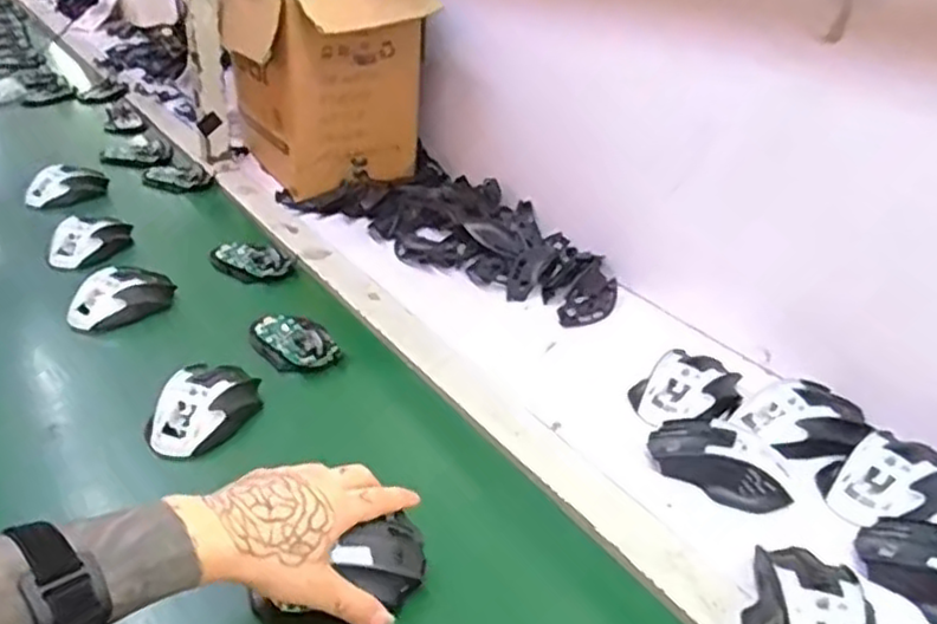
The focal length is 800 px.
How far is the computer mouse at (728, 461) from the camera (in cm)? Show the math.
Edge pixels: (652, 431), (792, 502)
Real size ≈ 12.4 cm
Size in pixels = sqrt((792 - 652)^2 + (502 - 431)^2) = 157 px
Distance = focal length * real size / size in pixels = 800 * 12.4 / 157 = 63.2 cm
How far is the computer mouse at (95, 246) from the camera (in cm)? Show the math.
Edge pixels: (49, 243), (132, 243)
Real size ≈ 10.1 cm
Size in pixels = 132 - 49 = 83 px
Distance = focal length * real size / size in pixels = 800 * 10.1 / 83 = 97.3 cm
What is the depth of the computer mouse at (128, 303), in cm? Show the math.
Edge pixels: (67, 322), (175, 286)
Real size ≈ 12.0 cm
Size in pixels = sqrt((175 - 67)^2 + (322 - 286)^2) = 114 px
Distance = focal length * real size / size in pixels = 800 * 12.0 / 114 = 84.2 cm
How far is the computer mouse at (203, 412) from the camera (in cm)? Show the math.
Edge pixels: (153, 410), (261, 410)
Real size ≈ 9.2 cm
Size in pixels = 261 - 153 = 108 px
Distance = focal length * real size / size in pixels = 800 * 9.2 / 108 = 68.1 cm
